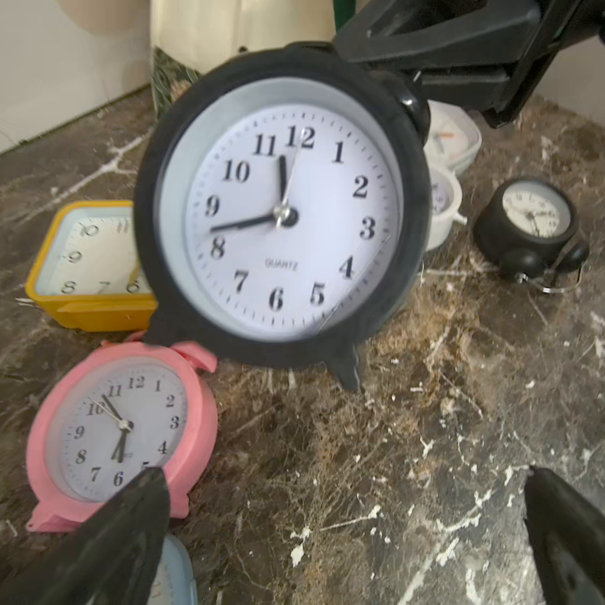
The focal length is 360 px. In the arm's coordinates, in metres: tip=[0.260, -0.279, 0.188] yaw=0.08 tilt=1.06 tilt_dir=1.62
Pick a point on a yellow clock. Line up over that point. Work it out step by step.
Yellow clock: pixel (88, 285)
Spot straight below the gripper: (332, 520)
Error right in the image ≈ -0.202 m
Error up in the image ≈ 0.151 m
Image right, in the arm's axes = (cos(yaw), sin(yaw)) = (cos(0.08), sin(0.08)) = (0.997, 0.080)
Image up, in the arm's axes = (-sin(yaw), cos(yaw)) = (-0.080, 0.997)
Move = error right × image right + error up × image up = -0.202 × (0.997, 0.080) + 0.151 × (-0.080, 0.997) = (-0.213, 0.134) m
Target = tip + move = (0.260, -0.279) + (-0.213, 0.134) = (0.047, -0.145) m
Distance to move = √((-0.213)² + 0.134²) = 0.252 m
Already lined up (within 0.02 m)? 0.252 ≥ 0.02, so no
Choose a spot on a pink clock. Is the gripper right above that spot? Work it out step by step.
Pink clock: pixel (127, 415)
Spot straight below the gripper: (332, 520)
Error right in the image ≈ -0.142 m
Error up in the image ≈ 0.057 m
Image right, in the arm's axes = (cos(yaw), sin(yaw)) = (cos(0.08), sin(0.08)) = (0.997, 0.080)
Image up, in the arm's axes = (-sin(yaw), cos(yaw)) = (-0.080, 0.997)
Move = error right × image right + error up × image up = -0.142 × (0.997, 0.080) + 0.057 × (-0.080, 0.997) = (-0.146, 0.045) m
Target = tip + move = (0.260, -0.279) + (-0.146, 0.045) = (0.114, -0.234) m
Distance to move = √((-0.146)² + 0.045²) = 0.153 m
Lined up (within 0.02 m)? 0.153 ≥ 0.02, so no
